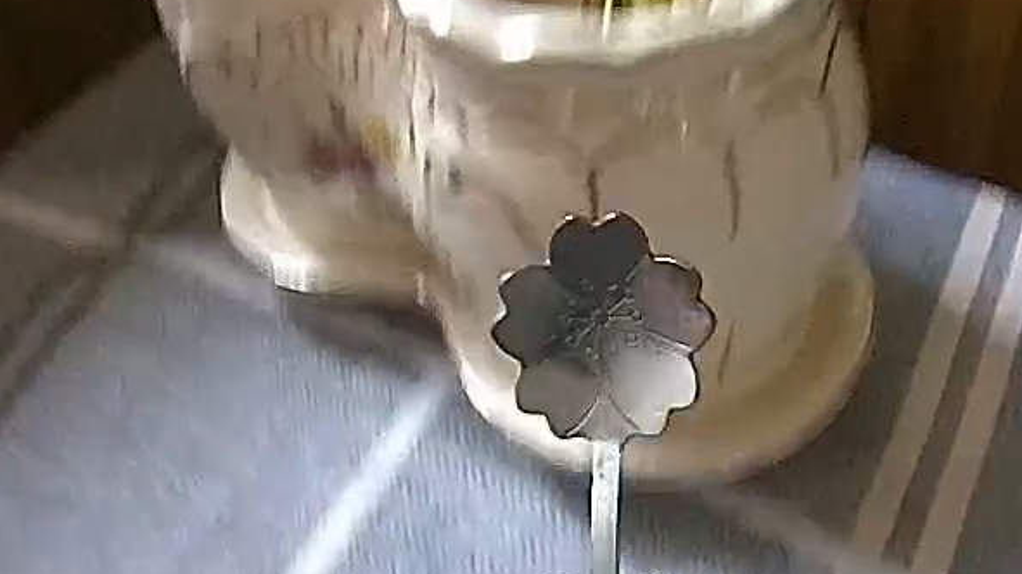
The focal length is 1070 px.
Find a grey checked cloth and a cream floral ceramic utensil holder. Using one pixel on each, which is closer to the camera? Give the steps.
Grey checked cloth: pixel (92, 557), depth ≈ 24.0 cm
Cream floral ceramic utensil holder: pixel (716, 120), depth ≈ 16.8 cm
Depths: 16.8 < 24.0
Closer: cream floral ceramic utensil holder
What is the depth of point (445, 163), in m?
0.182
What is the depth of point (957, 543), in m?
0.227
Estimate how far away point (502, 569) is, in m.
0.234
